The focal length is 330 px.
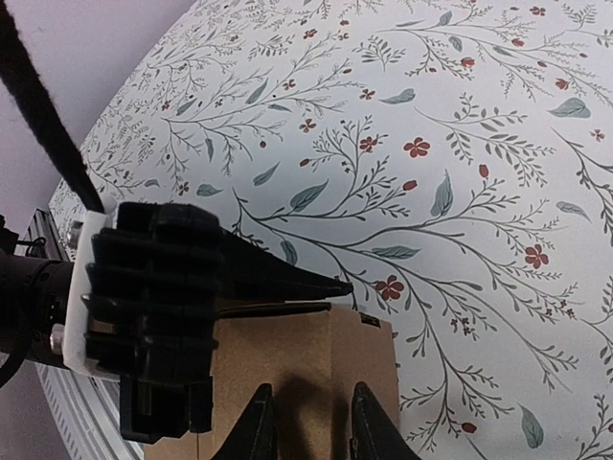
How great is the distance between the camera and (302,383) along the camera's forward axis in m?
0.093

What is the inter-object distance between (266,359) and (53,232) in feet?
1.736

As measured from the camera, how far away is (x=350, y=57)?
10.59 inches

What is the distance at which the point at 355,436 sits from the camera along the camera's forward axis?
0.081 metres

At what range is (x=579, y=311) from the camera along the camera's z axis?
130 mm

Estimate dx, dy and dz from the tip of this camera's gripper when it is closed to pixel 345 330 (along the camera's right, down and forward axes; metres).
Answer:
(0.011, -0.019, 0.012)

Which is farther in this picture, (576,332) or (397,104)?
(397,104)

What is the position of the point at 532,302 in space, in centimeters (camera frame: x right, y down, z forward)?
(12.1, 4.0, 14.5)

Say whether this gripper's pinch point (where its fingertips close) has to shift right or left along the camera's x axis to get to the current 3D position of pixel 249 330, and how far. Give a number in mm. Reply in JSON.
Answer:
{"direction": "left", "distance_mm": 21}

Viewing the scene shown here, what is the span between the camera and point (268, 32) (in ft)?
1.139

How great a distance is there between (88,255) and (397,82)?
0.802 ft

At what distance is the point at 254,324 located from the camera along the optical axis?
0.355 feet

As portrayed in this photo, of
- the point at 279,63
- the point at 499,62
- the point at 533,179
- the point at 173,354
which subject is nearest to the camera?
the point at 173,354

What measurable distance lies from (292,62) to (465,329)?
28.1 cm

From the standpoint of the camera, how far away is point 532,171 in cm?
16.8

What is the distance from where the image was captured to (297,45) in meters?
0.310

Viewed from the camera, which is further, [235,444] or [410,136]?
[410,136]

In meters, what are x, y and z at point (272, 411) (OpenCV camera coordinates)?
(-0.011, 0.055, 0.087)

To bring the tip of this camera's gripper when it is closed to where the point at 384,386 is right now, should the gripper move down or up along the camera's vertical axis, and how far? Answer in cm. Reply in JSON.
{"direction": "down", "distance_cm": 2.0}

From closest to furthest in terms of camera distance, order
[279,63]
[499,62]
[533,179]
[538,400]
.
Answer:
[538,400], [533,179], [499,62], [279,63]

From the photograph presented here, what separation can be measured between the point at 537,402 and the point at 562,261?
7.9cm

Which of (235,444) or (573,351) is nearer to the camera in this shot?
(235,444)

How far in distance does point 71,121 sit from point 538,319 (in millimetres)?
728

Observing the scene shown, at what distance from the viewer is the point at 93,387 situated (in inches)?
10.25

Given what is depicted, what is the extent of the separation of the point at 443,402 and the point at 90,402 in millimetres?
329

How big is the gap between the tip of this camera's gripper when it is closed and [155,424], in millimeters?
67

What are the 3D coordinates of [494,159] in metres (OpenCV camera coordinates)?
(0.119, -0.044, 0.182)
